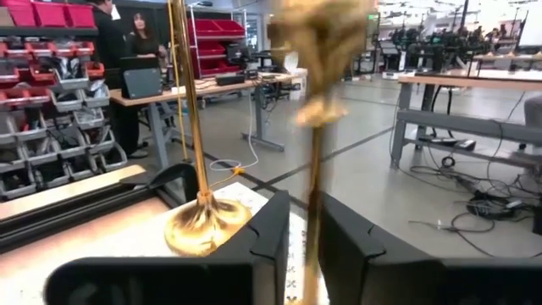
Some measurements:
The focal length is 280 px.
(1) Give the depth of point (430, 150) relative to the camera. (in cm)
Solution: 280.0 cm.
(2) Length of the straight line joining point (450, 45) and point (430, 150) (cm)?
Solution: 101.2 cm.
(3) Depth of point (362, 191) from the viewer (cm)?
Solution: 218.2 cm.
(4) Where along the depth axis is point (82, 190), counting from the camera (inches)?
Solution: 21.2 in.
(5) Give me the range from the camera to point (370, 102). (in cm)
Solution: 490.6 cm.
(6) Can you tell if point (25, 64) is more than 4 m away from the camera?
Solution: No.
